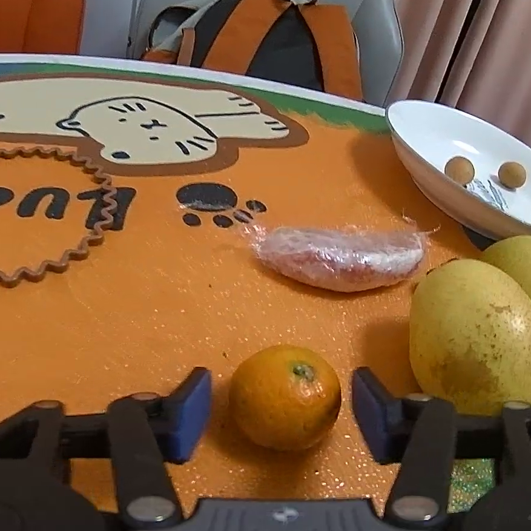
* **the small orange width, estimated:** 37 millimeters
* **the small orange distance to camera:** 135 millimeters
